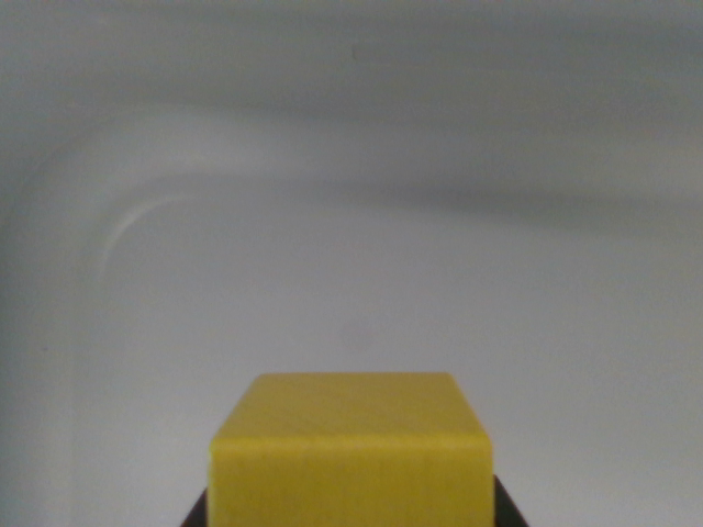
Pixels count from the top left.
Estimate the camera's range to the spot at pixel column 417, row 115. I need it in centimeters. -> 28.1 cm
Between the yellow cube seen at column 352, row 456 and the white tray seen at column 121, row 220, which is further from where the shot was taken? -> the white tray
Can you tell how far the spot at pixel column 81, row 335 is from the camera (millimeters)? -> 288 mm
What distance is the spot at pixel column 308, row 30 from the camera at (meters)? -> 0.276 m
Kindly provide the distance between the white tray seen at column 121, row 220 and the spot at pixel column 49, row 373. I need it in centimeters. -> 7.2 cm
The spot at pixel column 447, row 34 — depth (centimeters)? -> 27.7 cm
